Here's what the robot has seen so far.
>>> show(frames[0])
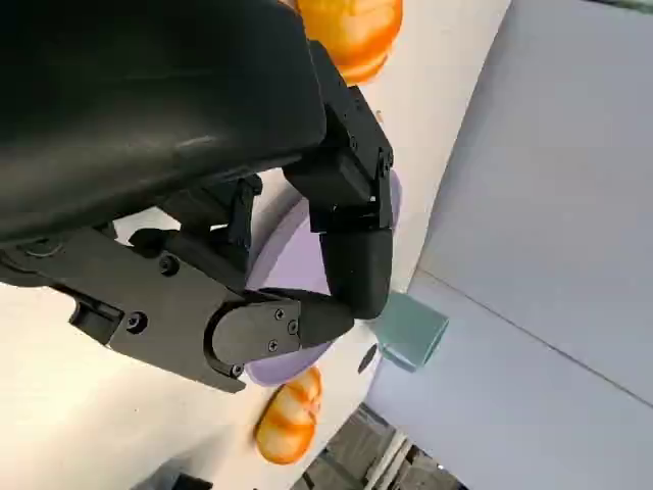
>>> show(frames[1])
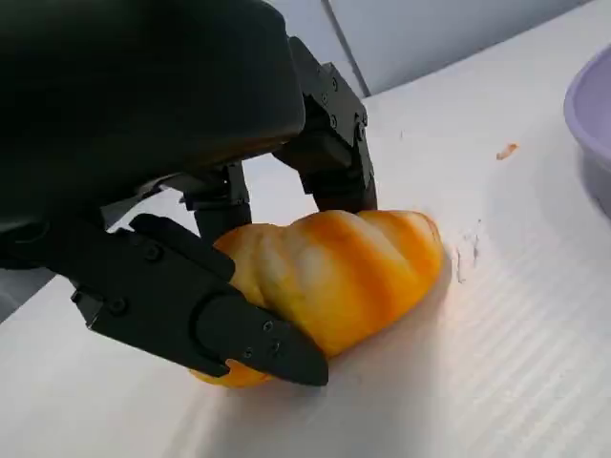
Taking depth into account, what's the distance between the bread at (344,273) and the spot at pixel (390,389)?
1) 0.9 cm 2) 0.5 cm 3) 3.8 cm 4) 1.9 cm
3
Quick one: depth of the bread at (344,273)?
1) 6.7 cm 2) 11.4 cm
2
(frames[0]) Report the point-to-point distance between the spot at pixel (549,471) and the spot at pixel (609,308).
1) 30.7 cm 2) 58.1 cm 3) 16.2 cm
1
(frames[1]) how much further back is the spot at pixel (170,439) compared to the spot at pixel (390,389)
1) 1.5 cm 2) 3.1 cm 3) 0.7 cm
2
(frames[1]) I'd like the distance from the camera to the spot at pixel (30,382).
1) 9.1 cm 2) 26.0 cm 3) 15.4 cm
2
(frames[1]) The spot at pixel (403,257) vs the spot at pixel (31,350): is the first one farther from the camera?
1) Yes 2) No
2
